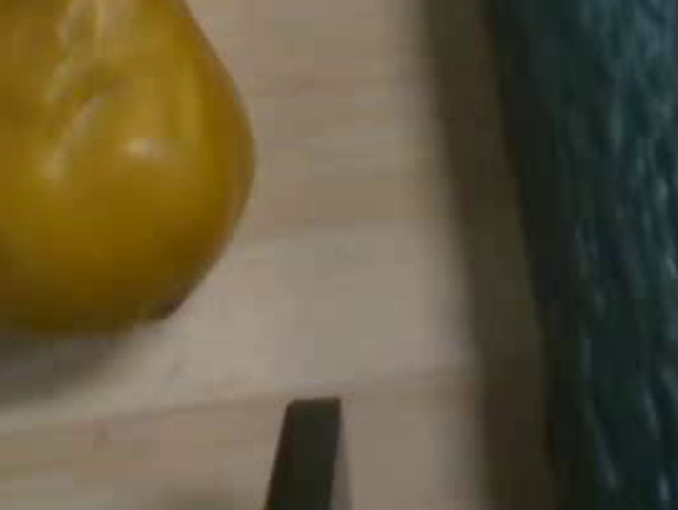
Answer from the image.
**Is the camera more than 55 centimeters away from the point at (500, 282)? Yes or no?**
no

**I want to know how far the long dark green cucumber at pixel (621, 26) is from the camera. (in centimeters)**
20.9

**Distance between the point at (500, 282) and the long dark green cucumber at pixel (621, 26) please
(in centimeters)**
4.8

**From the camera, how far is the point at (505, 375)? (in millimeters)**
234

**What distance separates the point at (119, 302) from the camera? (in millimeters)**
190

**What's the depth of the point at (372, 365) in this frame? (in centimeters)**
23.3

